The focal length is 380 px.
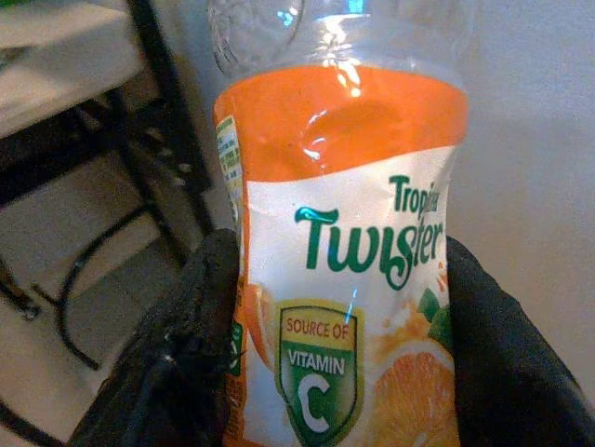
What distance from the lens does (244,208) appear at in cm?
7.0

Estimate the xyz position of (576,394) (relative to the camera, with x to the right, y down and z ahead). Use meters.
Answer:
(0.041, 0.026, 0.056)

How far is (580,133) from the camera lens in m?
0.198

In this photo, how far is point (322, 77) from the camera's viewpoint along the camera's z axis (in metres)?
0.063

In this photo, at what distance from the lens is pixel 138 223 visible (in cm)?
83.8

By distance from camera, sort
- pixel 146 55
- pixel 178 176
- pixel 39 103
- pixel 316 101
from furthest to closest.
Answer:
pixel 178 176 > pixel 146 55 > pixel 39 103 > pixel 316 101

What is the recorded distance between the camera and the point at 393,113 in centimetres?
6.3

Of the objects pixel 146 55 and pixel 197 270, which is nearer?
pixel 197 270

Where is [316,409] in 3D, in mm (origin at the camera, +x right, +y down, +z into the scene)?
(3, 32, 63)

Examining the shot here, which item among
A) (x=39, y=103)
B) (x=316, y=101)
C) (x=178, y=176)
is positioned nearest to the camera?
(x=316, y=101)

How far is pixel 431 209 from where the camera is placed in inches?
2.71

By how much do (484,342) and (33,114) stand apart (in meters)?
0.375

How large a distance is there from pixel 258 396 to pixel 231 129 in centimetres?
4.8

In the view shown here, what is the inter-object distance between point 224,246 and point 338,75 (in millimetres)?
40

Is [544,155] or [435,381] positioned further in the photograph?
[544,155]

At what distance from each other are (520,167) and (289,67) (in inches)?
8.49

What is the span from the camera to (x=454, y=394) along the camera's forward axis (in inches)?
2.70

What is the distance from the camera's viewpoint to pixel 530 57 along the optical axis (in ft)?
0.629

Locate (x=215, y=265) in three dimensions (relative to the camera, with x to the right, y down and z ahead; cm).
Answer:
(-1.6, 0.9, 7.3)

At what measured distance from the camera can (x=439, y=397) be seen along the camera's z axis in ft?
0.218

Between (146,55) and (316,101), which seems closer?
(316,101)

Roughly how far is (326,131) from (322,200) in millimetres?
11
